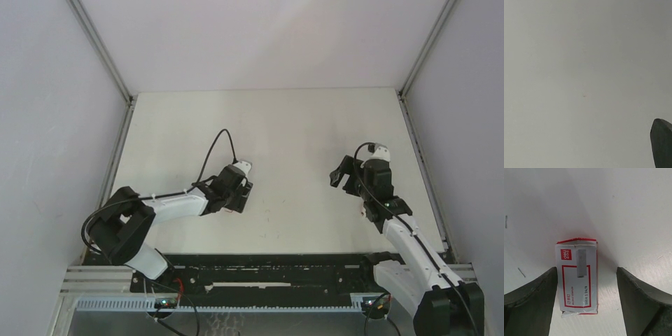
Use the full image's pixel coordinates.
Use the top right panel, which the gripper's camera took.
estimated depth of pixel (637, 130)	24.2 centimeters
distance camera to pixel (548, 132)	26.7 centimeters
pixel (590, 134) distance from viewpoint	25.4 centimeters
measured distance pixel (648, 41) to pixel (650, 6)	2.9 centimeters
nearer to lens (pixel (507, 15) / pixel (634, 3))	pixel (634, 3)
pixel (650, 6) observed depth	24.7 centimeters
